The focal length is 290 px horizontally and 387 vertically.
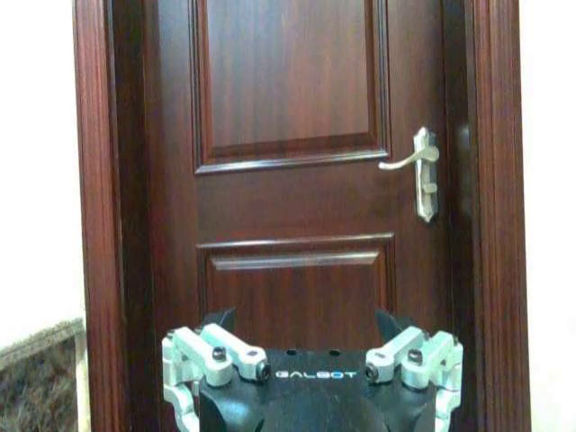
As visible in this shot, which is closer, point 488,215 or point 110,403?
point 488,215

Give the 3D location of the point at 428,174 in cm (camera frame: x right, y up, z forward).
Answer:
(28.2, 7.2, 60.4)

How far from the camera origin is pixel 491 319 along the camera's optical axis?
1.652 ft

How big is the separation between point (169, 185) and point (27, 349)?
339mm

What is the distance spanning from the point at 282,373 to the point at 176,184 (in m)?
0.629

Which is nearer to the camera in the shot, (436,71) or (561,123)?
(561,123)

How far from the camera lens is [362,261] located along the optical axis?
0.640 metres

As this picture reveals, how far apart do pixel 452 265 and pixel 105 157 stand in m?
0.727

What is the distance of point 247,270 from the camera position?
67.0 centimetres

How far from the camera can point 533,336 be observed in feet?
1.661

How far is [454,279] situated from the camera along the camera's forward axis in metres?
0.597

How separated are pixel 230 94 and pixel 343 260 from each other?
384mm

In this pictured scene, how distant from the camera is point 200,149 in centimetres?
68.0

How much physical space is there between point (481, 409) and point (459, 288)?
0.534ft

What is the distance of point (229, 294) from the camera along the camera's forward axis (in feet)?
2.214

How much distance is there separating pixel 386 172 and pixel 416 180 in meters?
0.062

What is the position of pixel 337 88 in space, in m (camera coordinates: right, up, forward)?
(0.100, 0.219, 0.644)

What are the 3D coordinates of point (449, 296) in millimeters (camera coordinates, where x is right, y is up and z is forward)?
(330, -120, 611)

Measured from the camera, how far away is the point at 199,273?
682 mm

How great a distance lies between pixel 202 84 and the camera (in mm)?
679

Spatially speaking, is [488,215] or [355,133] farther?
[355,133]
